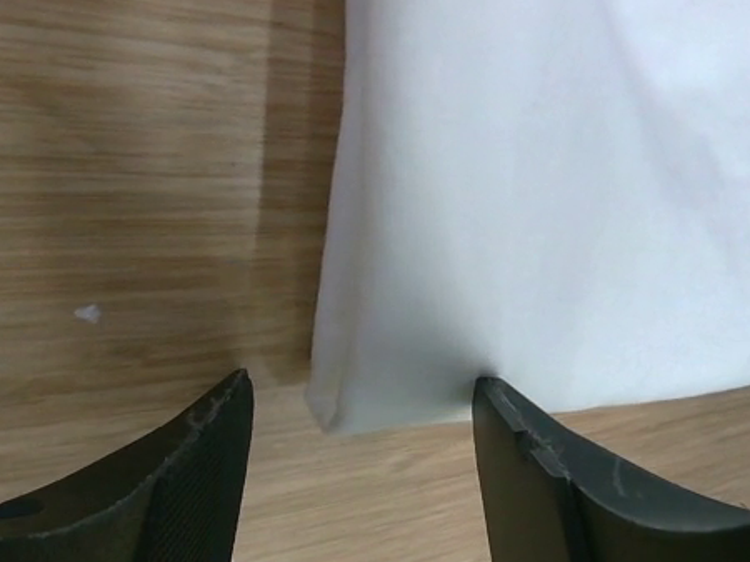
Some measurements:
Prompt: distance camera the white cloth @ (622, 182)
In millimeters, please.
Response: approximately 152 mm

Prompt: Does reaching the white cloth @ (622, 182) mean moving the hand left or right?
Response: right

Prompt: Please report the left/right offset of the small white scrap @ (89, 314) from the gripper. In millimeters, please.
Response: 55 mm to the left

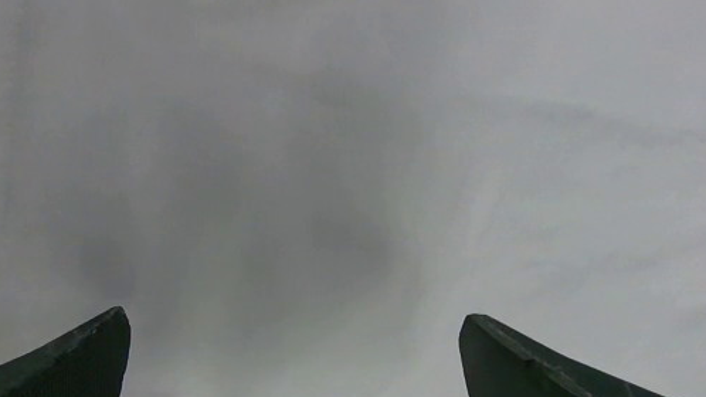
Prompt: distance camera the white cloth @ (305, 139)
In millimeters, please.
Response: approximately 157 mm

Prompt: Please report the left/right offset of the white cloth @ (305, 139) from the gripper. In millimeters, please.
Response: 2 mm to the right

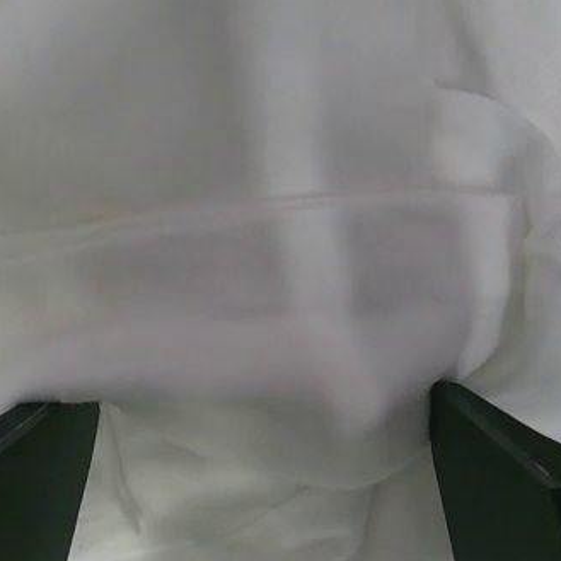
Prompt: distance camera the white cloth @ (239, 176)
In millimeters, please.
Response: approximately 133 mm

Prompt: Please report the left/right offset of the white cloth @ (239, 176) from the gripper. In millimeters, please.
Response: 3 mm to the left

